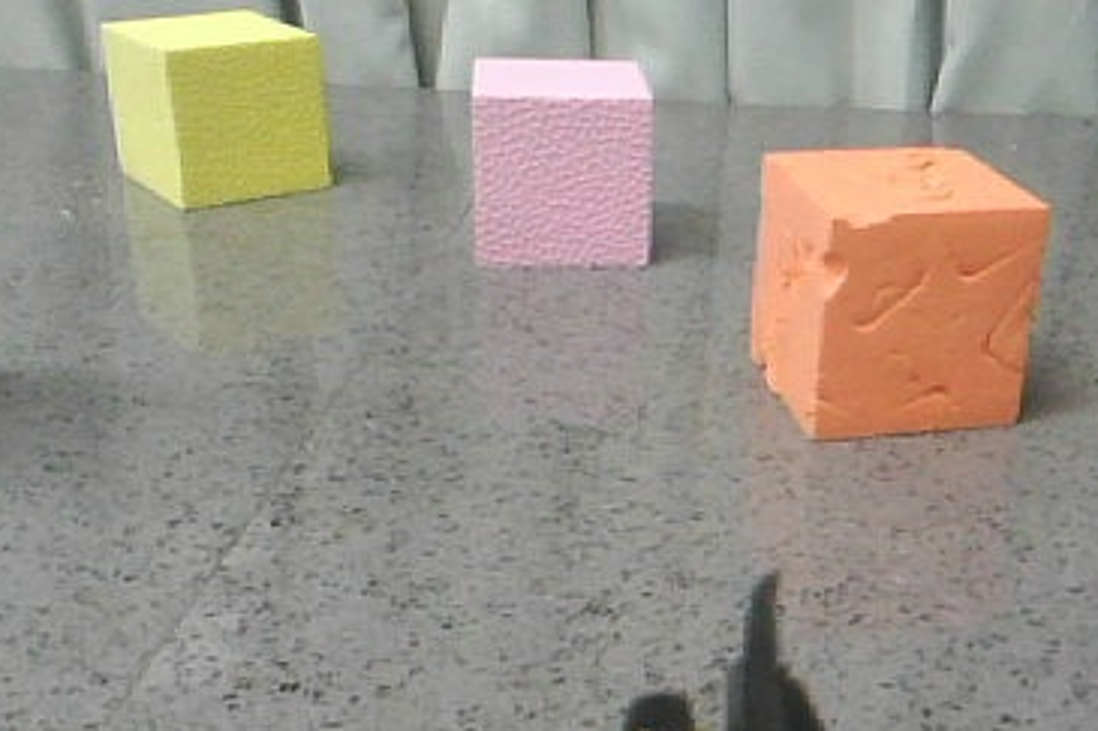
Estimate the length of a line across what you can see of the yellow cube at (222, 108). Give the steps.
Actual span ≈ 8.1 cm
Endpoints: (116, 118), (323, 99)
Span in pixels = √((323 − 116)² + (118 − 99)²) = 208 px
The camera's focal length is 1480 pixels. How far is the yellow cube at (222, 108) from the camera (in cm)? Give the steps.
Distance from the camera = focal length × actual span ÷ span in pixels = 1480 × 8.1 ÷ 208 = 57.6 cm
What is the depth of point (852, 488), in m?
0.37
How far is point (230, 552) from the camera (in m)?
0.33
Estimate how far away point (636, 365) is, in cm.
43.4
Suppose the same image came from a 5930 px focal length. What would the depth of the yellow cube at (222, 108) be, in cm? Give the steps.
Distance from the camera = focal length × actual span ÷ span in pixels = 5930 × 8.1 ÷ 208 = 230.9 cm
